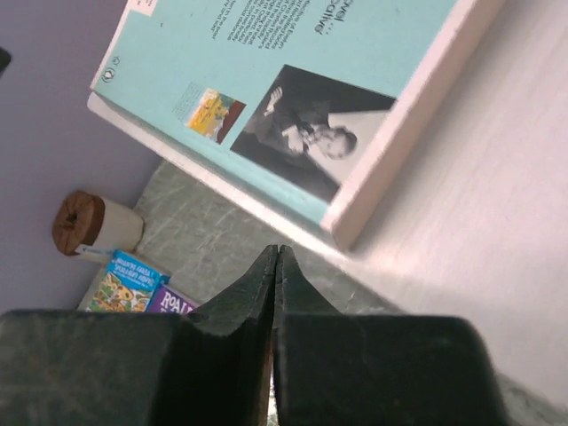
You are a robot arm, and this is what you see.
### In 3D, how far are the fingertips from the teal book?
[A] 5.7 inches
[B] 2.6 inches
B

